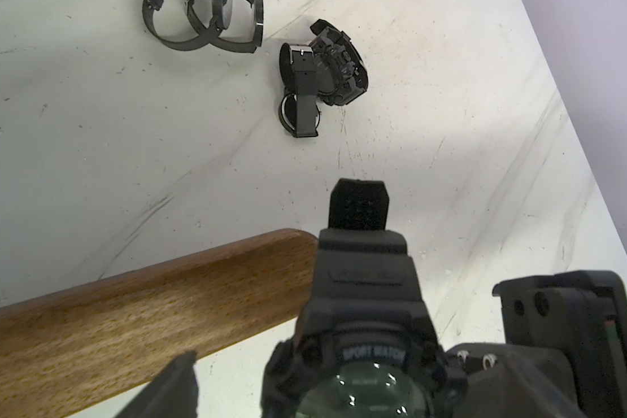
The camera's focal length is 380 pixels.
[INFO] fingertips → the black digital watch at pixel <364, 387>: 4 mm
